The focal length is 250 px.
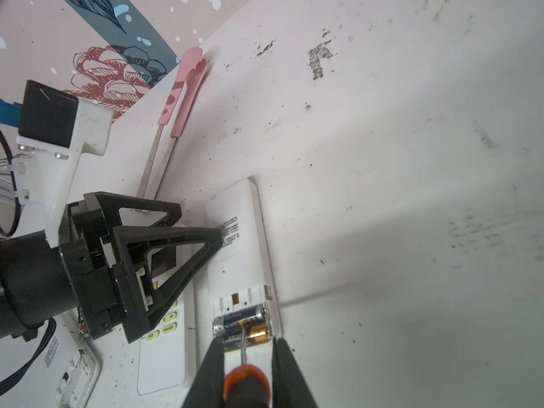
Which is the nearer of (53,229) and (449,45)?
(53,229)

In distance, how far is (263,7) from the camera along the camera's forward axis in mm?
364

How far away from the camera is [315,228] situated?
0.616 ft

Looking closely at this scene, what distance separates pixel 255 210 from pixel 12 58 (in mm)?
585

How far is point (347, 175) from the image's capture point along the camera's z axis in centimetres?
19.3

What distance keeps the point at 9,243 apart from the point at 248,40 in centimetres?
33.9

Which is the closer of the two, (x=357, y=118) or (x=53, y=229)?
(x=53, y=229)

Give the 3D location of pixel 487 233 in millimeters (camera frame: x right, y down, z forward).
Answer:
(111, 14, 141)

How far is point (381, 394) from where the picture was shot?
134mm

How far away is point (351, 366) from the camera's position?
14.5 cm

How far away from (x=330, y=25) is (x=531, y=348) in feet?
0.924

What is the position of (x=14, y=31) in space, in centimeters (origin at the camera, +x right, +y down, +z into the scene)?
(-45.2, -28.2, 40.2)

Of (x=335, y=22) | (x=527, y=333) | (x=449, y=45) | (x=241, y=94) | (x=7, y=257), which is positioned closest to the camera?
(x=527, y=333)

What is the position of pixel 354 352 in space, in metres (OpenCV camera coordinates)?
(0.046, 0.079, 0.146)

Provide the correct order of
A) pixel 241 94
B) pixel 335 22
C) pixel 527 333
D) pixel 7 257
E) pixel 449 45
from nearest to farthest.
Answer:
pixel 527 333
pixel 7 257
pixel 449 45
pixel 335 22
pixel 241 94

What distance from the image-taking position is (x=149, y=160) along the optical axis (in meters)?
0.316

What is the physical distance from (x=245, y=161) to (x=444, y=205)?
6.57 inches

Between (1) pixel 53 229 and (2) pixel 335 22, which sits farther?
(2) pixel 335 22

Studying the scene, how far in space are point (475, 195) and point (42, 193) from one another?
0.257 metres

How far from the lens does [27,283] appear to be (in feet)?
0.463

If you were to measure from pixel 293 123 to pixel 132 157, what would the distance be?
0.295 metres

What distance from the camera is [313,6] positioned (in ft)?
0.981

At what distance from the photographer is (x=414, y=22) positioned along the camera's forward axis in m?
0.218
